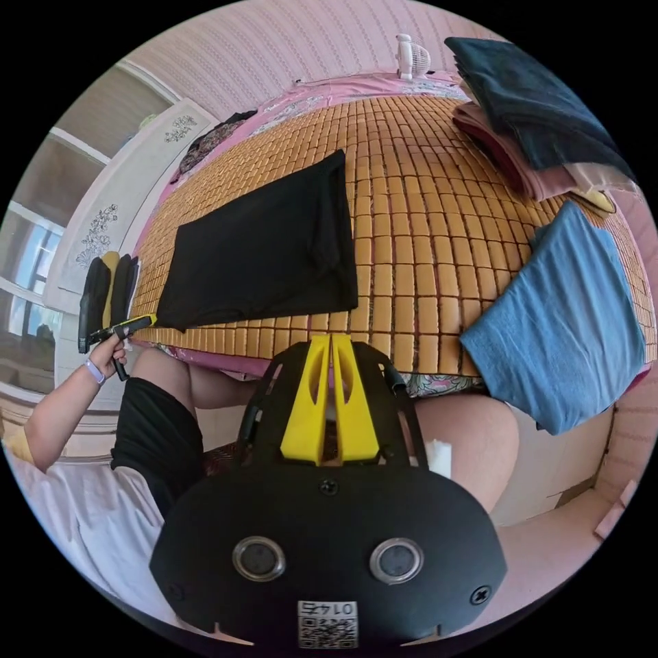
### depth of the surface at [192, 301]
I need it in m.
0.310 m

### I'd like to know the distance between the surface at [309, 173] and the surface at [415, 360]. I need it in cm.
34.9 cm

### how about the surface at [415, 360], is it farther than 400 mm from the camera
no

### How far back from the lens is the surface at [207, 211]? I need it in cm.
39.9 cm

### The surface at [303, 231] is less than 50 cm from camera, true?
yes

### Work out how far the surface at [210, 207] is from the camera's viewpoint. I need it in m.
0.398 m

